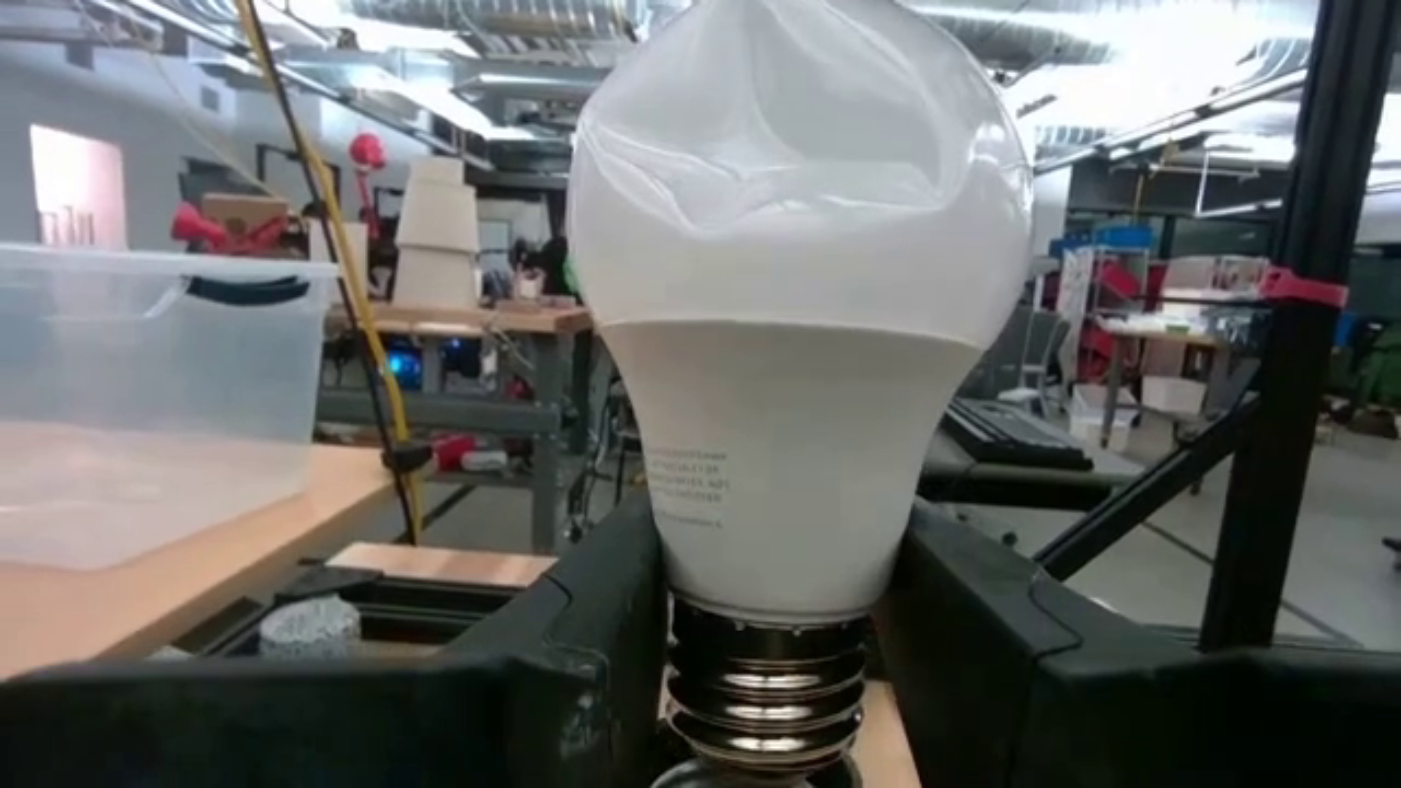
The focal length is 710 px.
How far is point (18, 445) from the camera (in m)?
0.518
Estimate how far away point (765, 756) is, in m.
0.083
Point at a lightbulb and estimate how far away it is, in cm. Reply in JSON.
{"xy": [800, 178], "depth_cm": 7.5}
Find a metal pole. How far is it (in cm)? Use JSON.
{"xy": [1353, 36], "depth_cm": 43.1}
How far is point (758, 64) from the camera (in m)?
0.077
